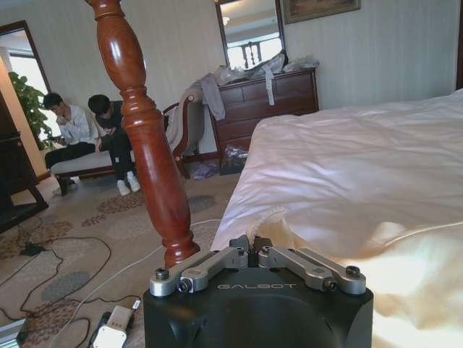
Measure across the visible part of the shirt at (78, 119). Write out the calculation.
Actual size ≈ 43.2 cm
Opposite edges: (78, 105), (79, 141)
Size in the image = sqrt((79 - 78)^2 + (141 - 105)^2) = 36 px
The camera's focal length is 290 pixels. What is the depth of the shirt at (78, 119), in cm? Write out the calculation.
Depth = focal length * actual size / size in the image = 290 * 43.2 / 36 = 348.0 cm
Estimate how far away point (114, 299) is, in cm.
138.0
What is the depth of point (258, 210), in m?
0.54
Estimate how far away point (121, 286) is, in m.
1.46
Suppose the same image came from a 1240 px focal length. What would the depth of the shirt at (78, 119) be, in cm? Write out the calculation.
Depth = focal length * actual size / size in the image = 1240 * 43.2 / 36 = 1488.0 cm
